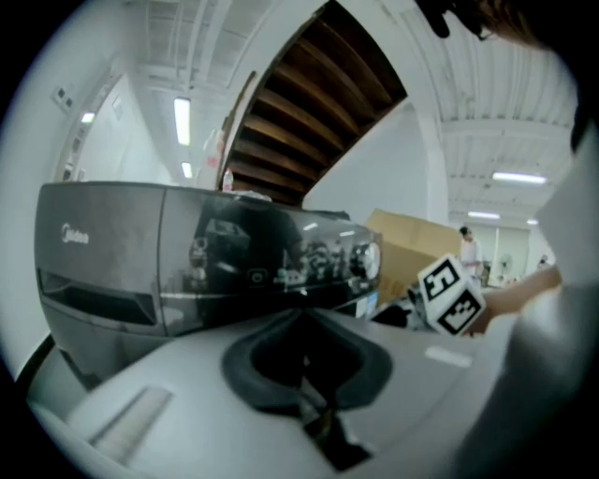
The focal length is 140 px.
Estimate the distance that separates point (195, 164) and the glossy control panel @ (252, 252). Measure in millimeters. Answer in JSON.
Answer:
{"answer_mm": 4191}
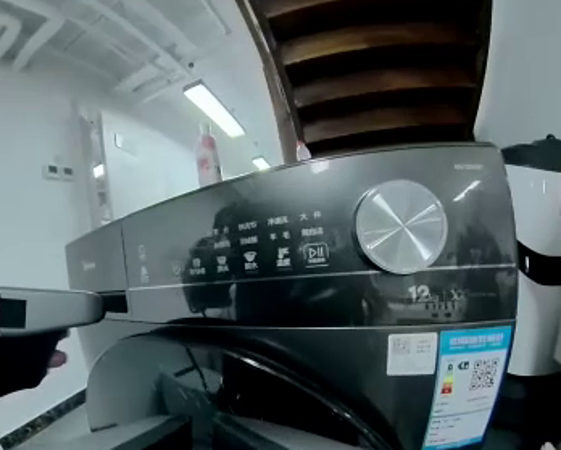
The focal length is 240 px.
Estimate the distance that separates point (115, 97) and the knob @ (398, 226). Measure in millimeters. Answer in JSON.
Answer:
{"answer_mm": 2454}
